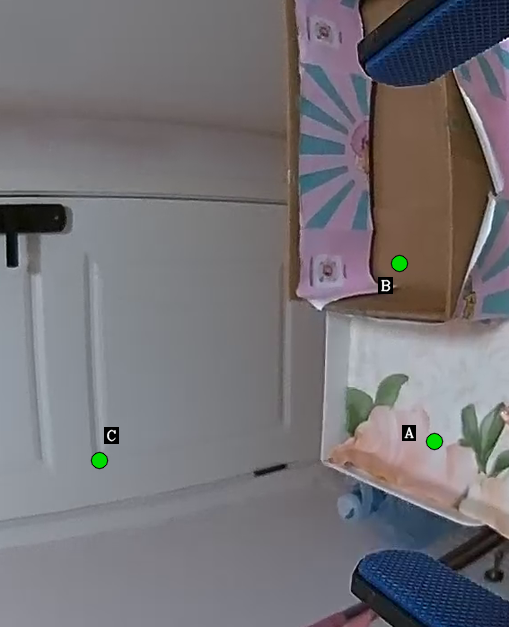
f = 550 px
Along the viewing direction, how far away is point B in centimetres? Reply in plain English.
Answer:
Around 49.0 centimeters.
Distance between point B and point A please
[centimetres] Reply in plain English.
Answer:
Estimated: 16.3 centimeters.
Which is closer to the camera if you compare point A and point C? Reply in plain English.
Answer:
It looks like point A is nearer.
